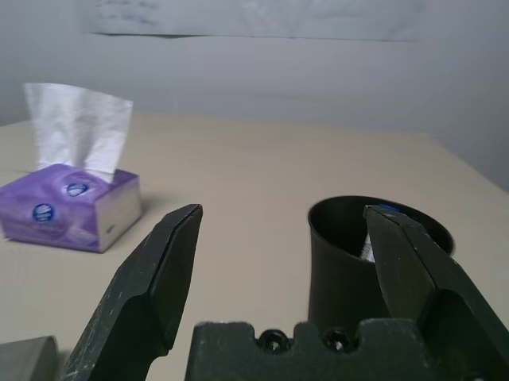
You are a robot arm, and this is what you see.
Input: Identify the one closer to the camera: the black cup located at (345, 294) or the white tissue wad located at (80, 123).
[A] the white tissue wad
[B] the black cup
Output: B
